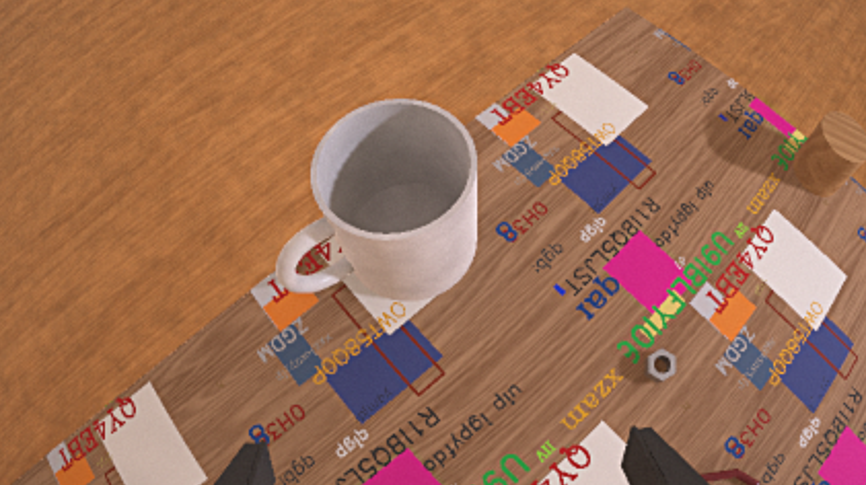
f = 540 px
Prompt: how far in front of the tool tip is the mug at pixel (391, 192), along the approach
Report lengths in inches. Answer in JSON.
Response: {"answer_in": 8.6}

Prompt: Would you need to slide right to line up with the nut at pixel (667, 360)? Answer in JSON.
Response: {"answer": true}

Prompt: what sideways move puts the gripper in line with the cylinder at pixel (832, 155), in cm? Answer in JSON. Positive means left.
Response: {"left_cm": -26.4}

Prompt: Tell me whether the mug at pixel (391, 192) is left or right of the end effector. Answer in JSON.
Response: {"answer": "left"}

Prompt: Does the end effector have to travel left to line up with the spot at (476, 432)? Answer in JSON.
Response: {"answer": false}

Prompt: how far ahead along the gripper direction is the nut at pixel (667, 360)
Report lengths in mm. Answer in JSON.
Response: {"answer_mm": 119}

